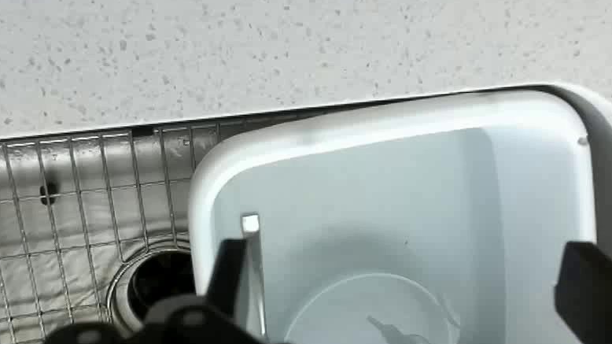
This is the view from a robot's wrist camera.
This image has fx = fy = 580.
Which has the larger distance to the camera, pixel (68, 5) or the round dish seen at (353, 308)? Looks like the round dish seen at (353, 308).
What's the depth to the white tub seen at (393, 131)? Looks like 14.9 inches.
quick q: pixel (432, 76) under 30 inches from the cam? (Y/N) Y
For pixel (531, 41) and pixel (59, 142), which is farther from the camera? It would be pixel (59, 142).
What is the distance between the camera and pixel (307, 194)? Its depth is about 21.1 inches.
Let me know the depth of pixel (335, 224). It's roughly 21.7 inches from the lens.
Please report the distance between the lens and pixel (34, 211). I'd say 21.2 inches.
